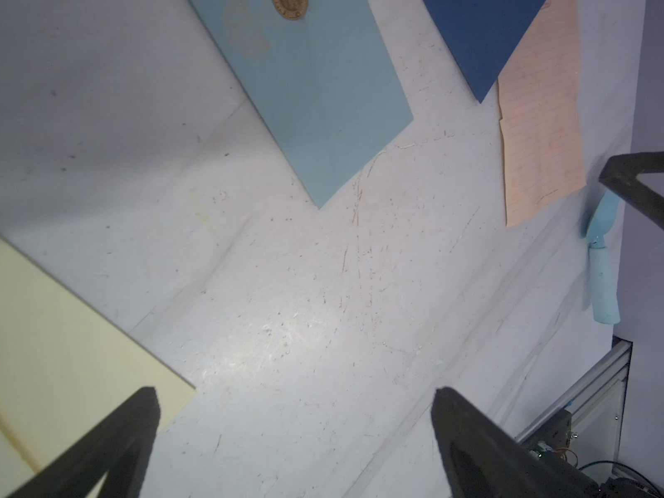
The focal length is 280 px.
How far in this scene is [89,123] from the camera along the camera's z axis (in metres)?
0.129

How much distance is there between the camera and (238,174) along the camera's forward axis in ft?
0.566

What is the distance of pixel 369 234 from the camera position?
23.5cm

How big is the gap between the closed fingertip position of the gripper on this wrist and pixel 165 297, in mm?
114

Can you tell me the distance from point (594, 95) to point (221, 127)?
1.471ft

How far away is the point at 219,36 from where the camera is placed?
15.3cm

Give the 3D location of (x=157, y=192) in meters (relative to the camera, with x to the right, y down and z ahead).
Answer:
(-0.101, -0.030, 0.150)

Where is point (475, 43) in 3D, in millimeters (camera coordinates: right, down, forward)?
(123, -167, 258)

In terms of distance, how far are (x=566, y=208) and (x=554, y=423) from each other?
12.12 inches

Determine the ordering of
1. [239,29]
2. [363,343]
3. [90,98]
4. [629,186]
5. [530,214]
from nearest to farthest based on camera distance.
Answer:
[90,98] < [239,29] < [629,186] < [363,343] < [530,214]

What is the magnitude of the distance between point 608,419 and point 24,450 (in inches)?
33.28

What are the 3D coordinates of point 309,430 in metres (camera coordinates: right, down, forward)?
(-0.021, 0.143, 0.236)

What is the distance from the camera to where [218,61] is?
0.511ft

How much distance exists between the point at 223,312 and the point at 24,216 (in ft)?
0.375

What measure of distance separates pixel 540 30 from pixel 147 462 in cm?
43.7

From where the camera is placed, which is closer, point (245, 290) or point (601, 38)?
point (245, 290)

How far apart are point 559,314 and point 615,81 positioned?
28.8cm

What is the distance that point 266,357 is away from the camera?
0.668ft

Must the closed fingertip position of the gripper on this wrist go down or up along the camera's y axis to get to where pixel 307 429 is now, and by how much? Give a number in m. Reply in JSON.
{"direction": "down", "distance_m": 0.092}

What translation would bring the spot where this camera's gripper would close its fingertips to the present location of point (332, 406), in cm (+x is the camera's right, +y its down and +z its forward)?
(1.0, 7.8, 14.9)

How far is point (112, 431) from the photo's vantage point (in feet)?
0.224

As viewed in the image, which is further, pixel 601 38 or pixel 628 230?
pixel 628 230

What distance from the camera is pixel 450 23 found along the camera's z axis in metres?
0.240

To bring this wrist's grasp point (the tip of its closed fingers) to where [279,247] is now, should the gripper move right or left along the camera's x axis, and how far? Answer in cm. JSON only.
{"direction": "left", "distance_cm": 2.7}

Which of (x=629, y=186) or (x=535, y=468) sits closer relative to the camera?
(x=535, y=468)

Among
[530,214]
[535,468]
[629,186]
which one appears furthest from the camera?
[530,214]

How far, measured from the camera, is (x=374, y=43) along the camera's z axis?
0.207 meters
